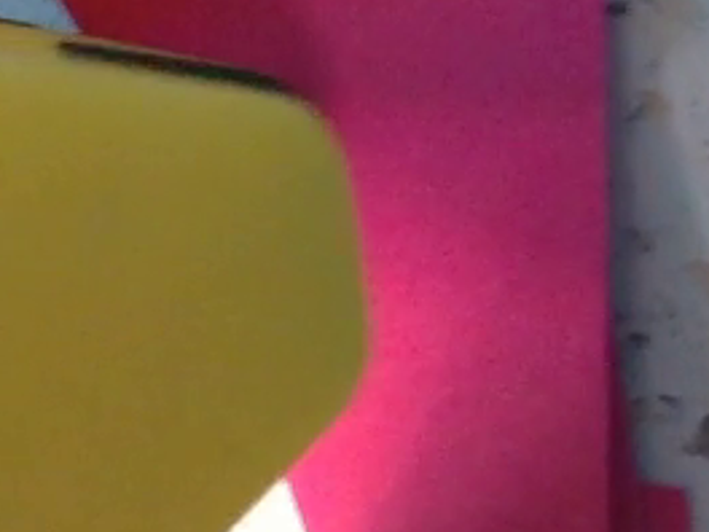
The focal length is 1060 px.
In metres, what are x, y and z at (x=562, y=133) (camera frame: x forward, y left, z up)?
(0.083, -0.015, 0.010)

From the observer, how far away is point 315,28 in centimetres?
9.7

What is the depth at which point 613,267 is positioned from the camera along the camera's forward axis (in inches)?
3.28

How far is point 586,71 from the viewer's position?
81 millimetres

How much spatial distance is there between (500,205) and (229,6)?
36 mm

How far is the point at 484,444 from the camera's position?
0.296ft

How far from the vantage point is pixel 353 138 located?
96 millimetres

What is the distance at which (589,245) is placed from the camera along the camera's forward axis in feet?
0.271

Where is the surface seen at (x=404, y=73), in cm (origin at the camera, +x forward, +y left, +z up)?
(9.1, -0.4, 1.6)

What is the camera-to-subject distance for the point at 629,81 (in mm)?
81

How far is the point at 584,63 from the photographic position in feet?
0.268

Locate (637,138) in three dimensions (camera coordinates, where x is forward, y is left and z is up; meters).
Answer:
(0.081, -0.020, 0.009)

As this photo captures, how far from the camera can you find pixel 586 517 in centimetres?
8.5

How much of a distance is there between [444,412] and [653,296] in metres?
0.021
